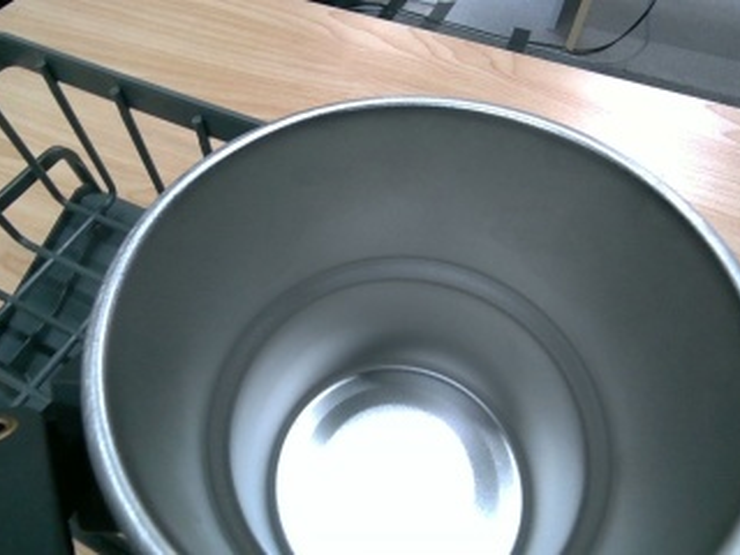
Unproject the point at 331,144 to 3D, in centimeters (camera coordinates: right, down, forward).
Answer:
(-0.6, -2.0, 7.7)

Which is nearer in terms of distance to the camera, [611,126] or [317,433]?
[317,433]

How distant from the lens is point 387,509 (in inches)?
4.13

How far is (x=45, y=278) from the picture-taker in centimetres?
18.1

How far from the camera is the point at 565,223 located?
0.077 meters

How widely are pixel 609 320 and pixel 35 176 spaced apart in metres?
0.185

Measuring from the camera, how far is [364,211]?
0.288 ft

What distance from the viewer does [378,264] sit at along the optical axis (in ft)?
0.319

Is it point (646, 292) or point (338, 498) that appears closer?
point (646, 292)

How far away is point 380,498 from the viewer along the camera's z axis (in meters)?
0.106

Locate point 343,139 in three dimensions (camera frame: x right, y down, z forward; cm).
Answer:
(-0.4, -2.1, 7.7)

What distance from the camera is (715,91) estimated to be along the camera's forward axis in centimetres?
133.0

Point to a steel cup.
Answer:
(435, 348)

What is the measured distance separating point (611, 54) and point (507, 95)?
1.383m

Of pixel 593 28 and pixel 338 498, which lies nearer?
pixel 338 498

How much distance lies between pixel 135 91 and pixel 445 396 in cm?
11.0

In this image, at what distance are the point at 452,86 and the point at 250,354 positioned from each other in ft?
0.800

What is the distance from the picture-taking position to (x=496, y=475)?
10.7 centimetres
